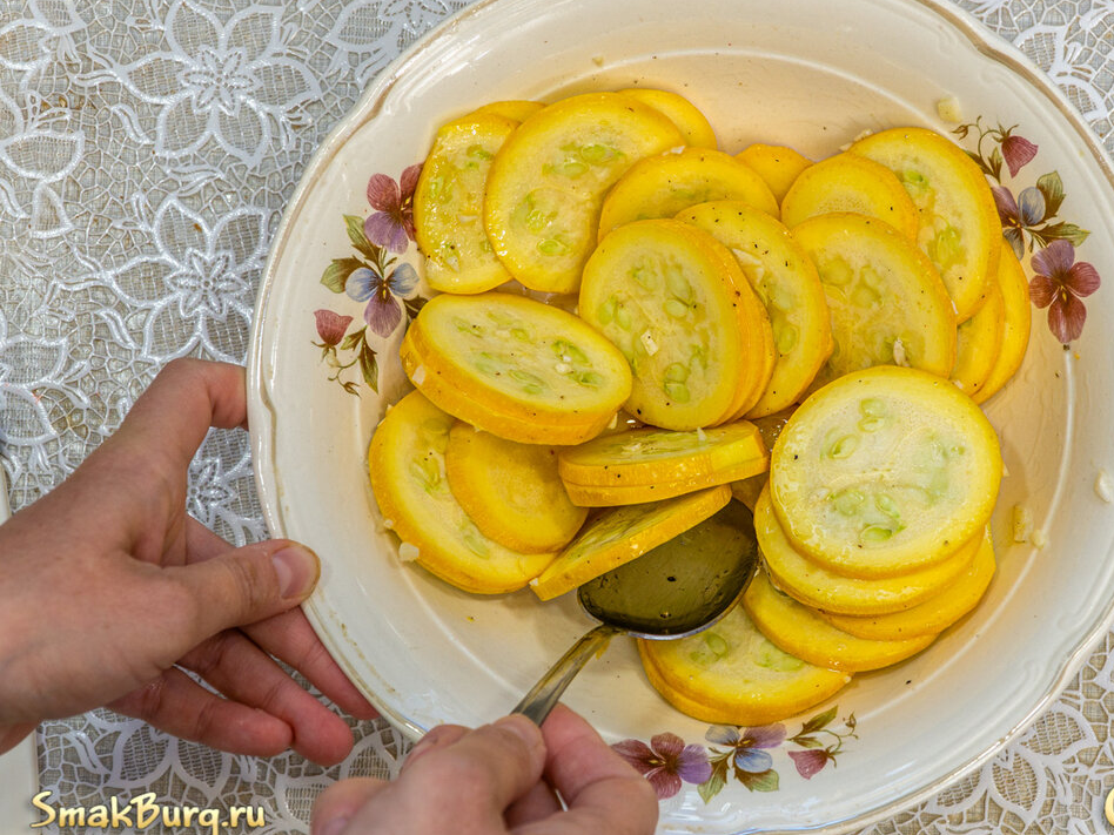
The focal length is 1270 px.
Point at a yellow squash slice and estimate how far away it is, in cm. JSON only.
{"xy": [886, 471], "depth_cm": 34.1}
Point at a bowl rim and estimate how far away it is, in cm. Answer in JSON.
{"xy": [979, 44], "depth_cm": 34.5}
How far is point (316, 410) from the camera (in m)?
0.349
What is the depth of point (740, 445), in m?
0.333
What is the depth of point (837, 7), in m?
0.350
